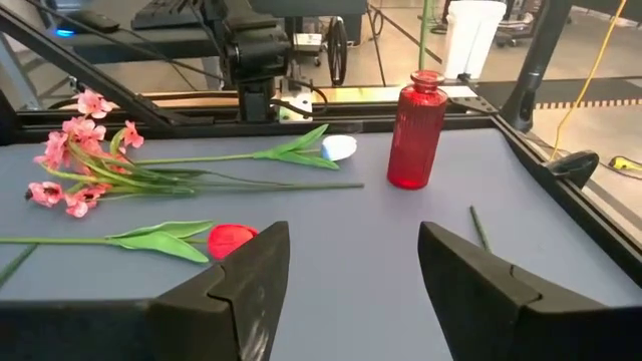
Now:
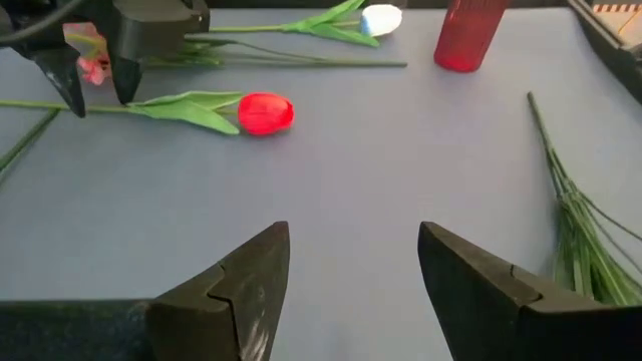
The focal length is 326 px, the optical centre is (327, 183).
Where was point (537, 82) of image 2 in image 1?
[478, 196]
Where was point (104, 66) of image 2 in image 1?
[88, 200]
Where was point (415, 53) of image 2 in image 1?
[371, 173]
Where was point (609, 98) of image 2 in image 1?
[539, 208]
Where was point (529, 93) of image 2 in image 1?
[471, 207]
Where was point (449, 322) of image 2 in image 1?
on the gripper
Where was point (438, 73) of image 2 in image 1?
[391, 191]
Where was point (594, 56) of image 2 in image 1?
[522, 169]
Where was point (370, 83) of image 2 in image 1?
[331, 204]
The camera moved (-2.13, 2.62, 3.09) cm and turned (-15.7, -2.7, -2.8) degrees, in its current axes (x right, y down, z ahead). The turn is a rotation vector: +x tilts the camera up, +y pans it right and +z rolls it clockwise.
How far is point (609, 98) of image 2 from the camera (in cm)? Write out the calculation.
In image 1: (539, 208)
Lens distortion: small
Corrected for the turn = (539, 208) rotated by (15.7, 2.7, 2.8) degrees = (565, 128)
Parallax in x = 565 - 609 = -44 px
Pixels from centre = 565 - 327 = 238 px
Depth = (focal length * move right - pixels from centre * move ahead) / parallax = (326 * (-2.13) - 238 * 3.09) / (-44) = (-694.38 - 735.42) / (-44) = -1429.8 / (-44) = 32.5 cm
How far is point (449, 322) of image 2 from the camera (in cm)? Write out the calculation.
In image 1: it moves with the camera, so can't triangulate
Depth: about 8.5 cm
